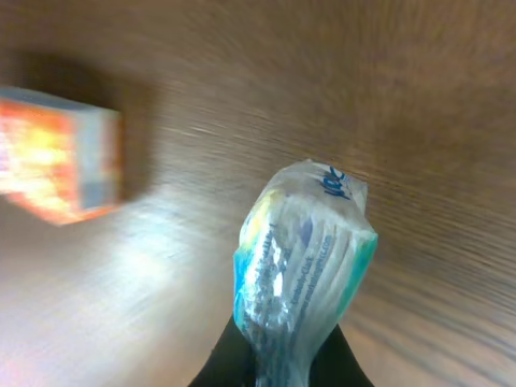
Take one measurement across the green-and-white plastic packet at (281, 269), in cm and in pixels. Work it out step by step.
Physical size ≈ 2.6 cm
Edge pixels: (239, 248), (349, 303)
Size in the image = √((349 − 239)² + (303 − 248)²) = 123 px
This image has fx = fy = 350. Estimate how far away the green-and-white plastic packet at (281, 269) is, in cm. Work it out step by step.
Depth = focal length × physical size ÷ size in the image = 350 × 2.6 ÷ 123 = 7.4 cm
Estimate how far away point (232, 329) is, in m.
0.07
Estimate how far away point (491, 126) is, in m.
0.11
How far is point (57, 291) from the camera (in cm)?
22.6
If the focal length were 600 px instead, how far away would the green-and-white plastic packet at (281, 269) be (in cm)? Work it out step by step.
Depth = focal length × physical size ÷ size in the image = 600 × 2.6 ÷ 123 = 12.7 cm
